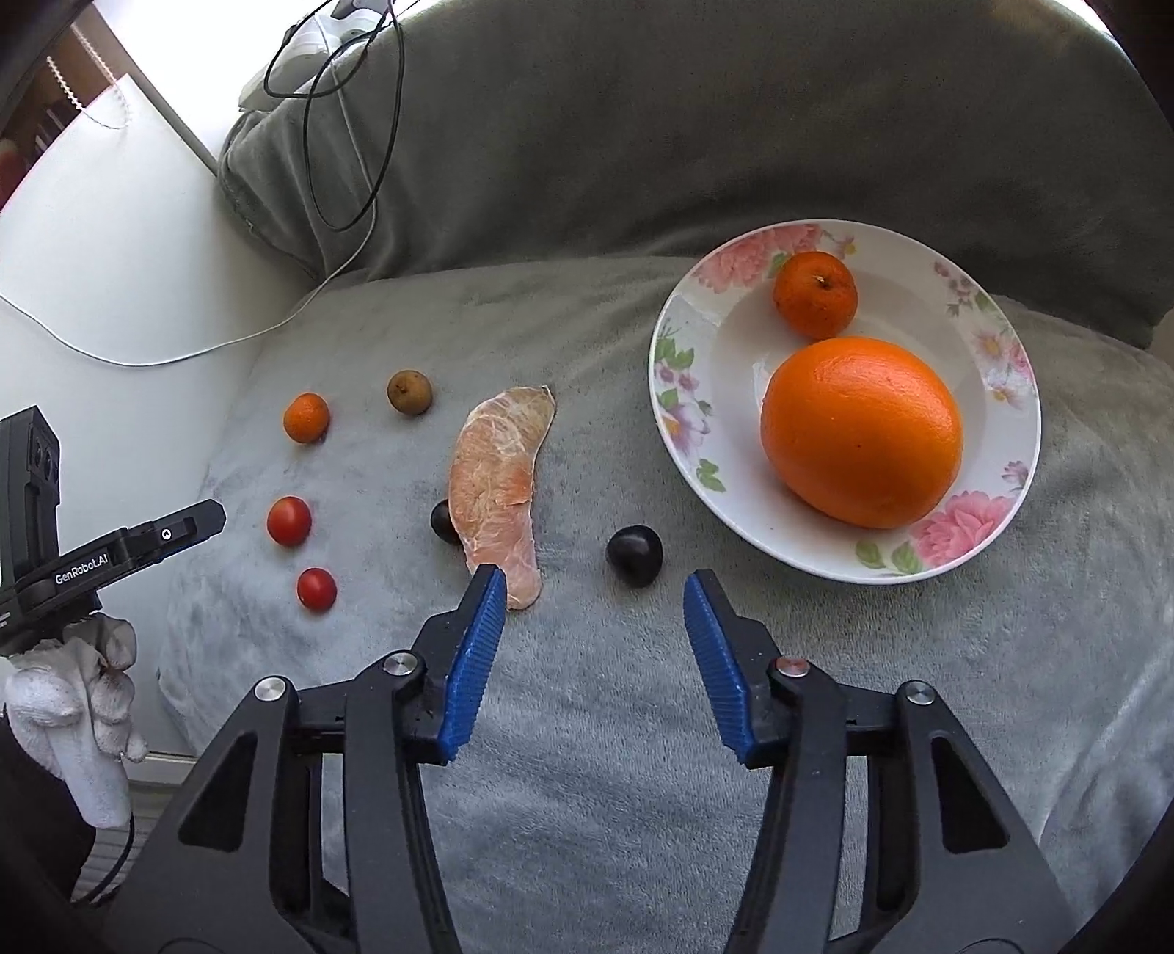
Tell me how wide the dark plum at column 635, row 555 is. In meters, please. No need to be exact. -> 0.02 m
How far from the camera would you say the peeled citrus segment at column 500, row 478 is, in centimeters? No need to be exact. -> 20 cm
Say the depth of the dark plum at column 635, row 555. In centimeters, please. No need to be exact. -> 17 cm
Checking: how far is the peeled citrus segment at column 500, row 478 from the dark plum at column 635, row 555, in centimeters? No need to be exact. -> 7 cm
